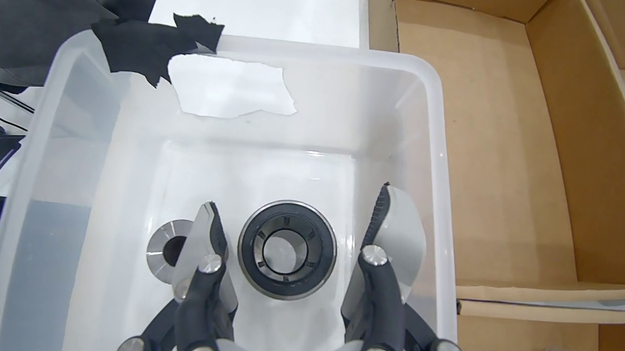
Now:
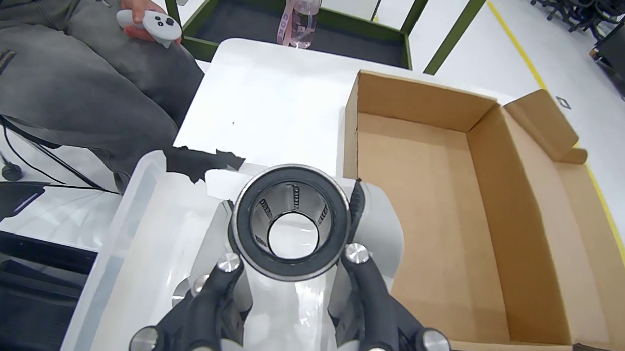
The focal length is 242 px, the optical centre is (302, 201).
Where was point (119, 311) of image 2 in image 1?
[95, 270]
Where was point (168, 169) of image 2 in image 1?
[112, 68]
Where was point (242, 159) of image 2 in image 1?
[220, 28]
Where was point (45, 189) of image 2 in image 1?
[21, 143]
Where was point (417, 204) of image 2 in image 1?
[468, 115]
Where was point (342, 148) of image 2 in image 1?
[365, 45]
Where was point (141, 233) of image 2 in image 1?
[109, 173]
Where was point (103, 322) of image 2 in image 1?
[77, 286]
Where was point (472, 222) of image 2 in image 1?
[536, 138]
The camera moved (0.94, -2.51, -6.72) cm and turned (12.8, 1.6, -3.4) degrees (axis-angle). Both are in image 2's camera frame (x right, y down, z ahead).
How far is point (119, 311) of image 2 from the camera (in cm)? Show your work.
Match in image 1: (95, 270)
Lens distortion: too large to triangulate
Estimated depth ≈ 22.6 cm
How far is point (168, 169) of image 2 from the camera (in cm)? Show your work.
Match in image 1: (112, 68)
Lens distortion: too large to triangulate
Estimated depth ≈ 21.0 cm
